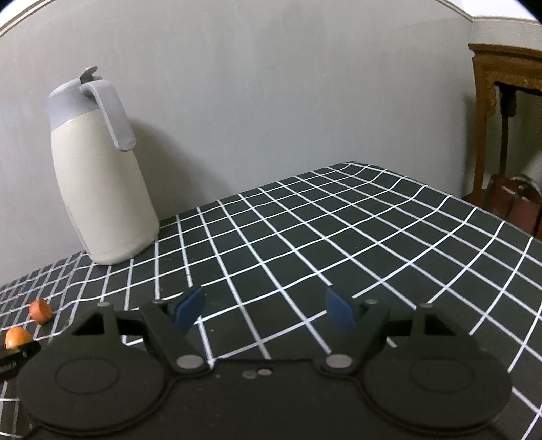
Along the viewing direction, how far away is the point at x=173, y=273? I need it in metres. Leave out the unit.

0.268

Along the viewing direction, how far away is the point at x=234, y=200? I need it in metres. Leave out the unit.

0.424

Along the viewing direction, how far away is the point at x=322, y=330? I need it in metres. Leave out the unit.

0.169

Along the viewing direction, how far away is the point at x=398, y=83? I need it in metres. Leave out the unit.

0.493

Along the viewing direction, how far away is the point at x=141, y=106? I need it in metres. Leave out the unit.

0.350

